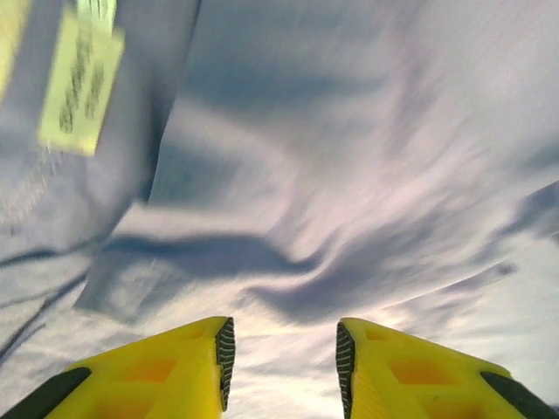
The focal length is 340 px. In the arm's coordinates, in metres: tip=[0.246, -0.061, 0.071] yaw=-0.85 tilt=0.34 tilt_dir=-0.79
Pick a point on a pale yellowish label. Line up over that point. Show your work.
Pale yellowish label: at (80, 83)
Spot straight below the gripper: (236, 227)
Gap right in the image ~ -0.046 m
Gap up in the image ~ 0.062 m
Image right, in the arm's axes = (cos(yaw), sin(yaw)) = (cos(-0.85), sin(-0.85)) = (0.660, -0.751)
Image up, in the arm's axes = (-sin(yaw), cos(yaw)) = (0.751, 0.660)
Move = gap right * image right + gap up * image up = -0.046 * (0.660, -0.751) + 0.062 * (0.751, 0.660) = (0.016, 0.075) m
Target = tip + move = (0.246, -0.061) + (0.016, 0.075) = (0.262, 0.014) m
Distance to move = sqrt(0.016**2 + 0.075**2) = 0.077 m
Lined up before the move (within 0.02 m)? 0.077 >= 0.02, so no
